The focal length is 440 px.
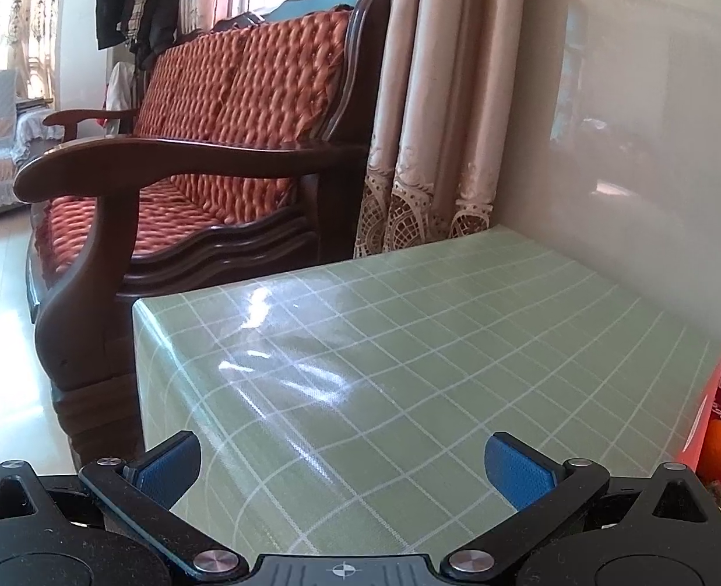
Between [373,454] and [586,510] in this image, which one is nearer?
[586,510]

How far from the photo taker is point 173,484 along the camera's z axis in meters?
0.102

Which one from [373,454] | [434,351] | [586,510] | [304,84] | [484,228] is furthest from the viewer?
[304,84]

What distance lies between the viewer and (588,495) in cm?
7.4

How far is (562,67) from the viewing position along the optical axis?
54.1cm

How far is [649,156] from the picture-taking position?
47.6 centimetres

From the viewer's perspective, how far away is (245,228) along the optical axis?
722mm

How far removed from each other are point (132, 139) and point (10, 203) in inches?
77.73

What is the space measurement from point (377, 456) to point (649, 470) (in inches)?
7.31

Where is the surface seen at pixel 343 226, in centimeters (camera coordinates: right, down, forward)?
(-2.9, -11.7, 75.9)

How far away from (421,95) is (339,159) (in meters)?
0.185

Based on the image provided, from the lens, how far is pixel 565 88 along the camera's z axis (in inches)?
21.58

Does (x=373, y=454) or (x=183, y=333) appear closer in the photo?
(x=373, y=454)

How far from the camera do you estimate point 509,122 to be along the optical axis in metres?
0.632

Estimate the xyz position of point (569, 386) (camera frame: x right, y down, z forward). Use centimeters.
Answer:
(15.9, 6.7, 29.7)

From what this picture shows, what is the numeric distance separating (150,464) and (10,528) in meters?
0.044

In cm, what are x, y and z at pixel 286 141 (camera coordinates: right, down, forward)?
(-13.5, -28.3, 77.2)

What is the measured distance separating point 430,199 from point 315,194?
0.671ft

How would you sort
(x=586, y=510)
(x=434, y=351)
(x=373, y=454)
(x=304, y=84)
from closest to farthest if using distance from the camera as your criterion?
(x=586, y=510) < (x=373, y=454) < (x=434, y=351) < (x=304, y=84)

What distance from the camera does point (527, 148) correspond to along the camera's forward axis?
0.620 meters

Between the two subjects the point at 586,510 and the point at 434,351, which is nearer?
the point at 586,510

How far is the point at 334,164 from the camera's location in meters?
0.702

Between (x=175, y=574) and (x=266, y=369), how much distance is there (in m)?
0.216
